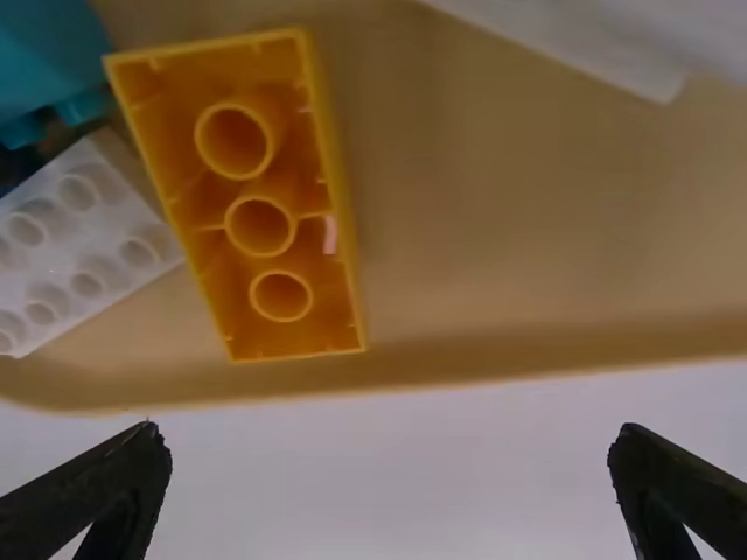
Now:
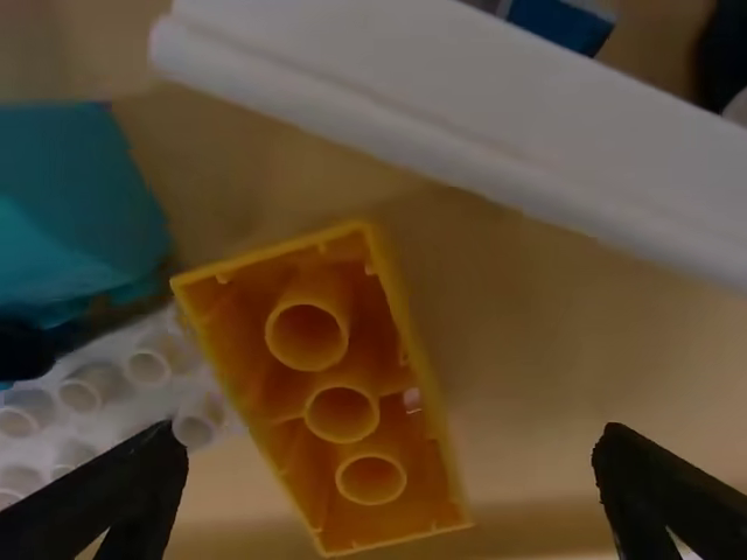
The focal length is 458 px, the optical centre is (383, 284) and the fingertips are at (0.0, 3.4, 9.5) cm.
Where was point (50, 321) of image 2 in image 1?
[13, 141]
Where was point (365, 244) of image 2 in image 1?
[298, 53]
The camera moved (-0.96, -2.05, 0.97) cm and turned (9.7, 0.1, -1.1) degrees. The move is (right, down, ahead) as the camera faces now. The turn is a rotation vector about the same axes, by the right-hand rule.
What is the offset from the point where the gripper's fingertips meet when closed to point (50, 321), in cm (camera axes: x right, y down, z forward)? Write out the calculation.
Same point in image 1: (13, 141)
Lens distortion: small
Corrected for the turn = (13, 141) rotated by (-9.7, -0.1, 1.1) degrees = (28, 216)
Shift in y = 216 - 321 = -105 px
Pixels from centre = 216 - 284 = -68 px
Depth = (focal length * move down - pixels from centre * move ahead) / shift = (458 * (-2.05) - (-68) * 0.97) / (-105) = (-938.9 - (-65.96)) / (-105) = -872.94 / (-105) = 8.3 cm
Right of the camera = (x - centre x) * depth / focal length = (50 - 383) * 8.3 / 458 = -6.0 cm
Down from the camera = (y - centre y) * depth / focal length = (321 - 284) * 8.3 / 458 = 0.7 cm
From the fingertips = (right, down, depth) - fingertips = (-6.0, 0.7, 8.3) - (0.0, 3.4, 9.5) = (-6.0, -2.7, -1.2) cm
Is that point where the fingertips would close? no
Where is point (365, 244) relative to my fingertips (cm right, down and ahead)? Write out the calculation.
Same point in image 1: (298, 53)
Lens distortion: small
Corrected for the turn = (298, 53) rotated by (-9.7, -0.1, 1.1) degrees = (306, 142)
Shift in y = 142 - 244 = -102 px
Pixels from centre = 142 - 284 = -142 px
Depth = (focal length * move down - pixels from centre * move ahead) / shift = (458 * (-2.05) - (-142) * 0.97) / (-102) = (-938.9 - (-137.74)) / (-102) = -801.16 / (-102) = 7.9 cm
Right of the camera = (x - centre x) * depth / focal length = (365 - 383) * 7.9 / 458 = -0.3 cm
Down from the camera = (y - centre y) * depth / focal length = (244 - 284) * 7.9 / 458 = -0.7 cm
From the fingertips = (right, down, depth) - fingertips = (-0.3, -0.7, 7.9) - (0.0, 3.4, 9.5) = (-0.3, -4.1, -1.6) cm
Is that point where the fingertips would close? no
